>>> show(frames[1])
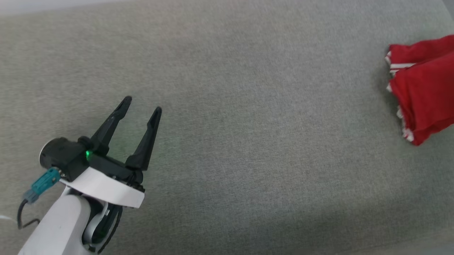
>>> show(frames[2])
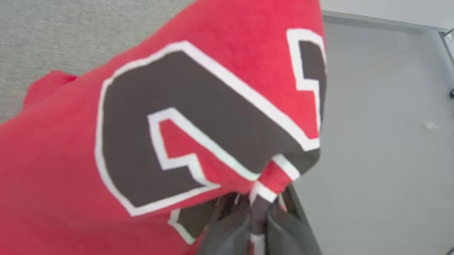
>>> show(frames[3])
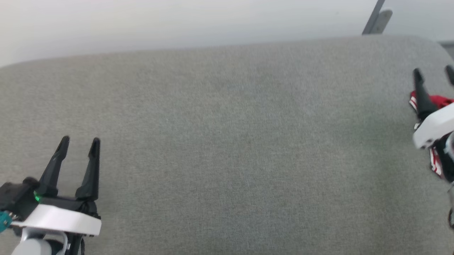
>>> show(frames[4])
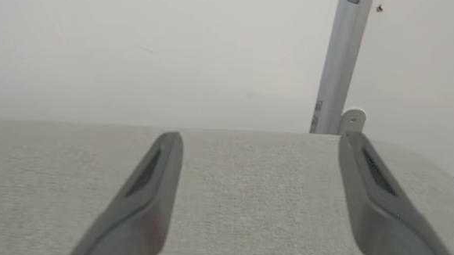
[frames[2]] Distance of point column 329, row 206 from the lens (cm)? 59.6 cm
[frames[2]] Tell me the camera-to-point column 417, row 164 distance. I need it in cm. 68.1 cm
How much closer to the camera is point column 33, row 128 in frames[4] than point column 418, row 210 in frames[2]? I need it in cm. 21.5 cm
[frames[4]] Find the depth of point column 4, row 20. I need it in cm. 50.9 cm
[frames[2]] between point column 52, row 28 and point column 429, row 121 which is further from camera point column 429, row 121
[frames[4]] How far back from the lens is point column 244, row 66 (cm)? 57.3 cm
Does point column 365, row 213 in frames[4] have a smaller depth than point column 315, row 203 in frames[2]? yes
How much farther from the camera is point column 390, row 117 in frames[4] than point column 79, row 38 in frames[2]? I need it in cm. 39.1 cm
